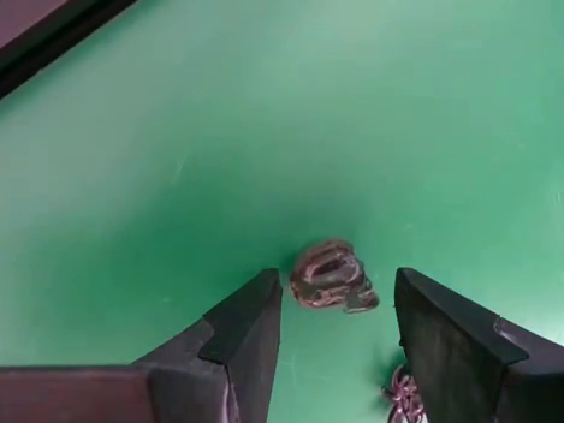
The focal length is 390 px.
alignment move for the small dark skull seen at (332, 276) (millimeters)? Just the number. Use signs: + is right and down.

(-2, -5)

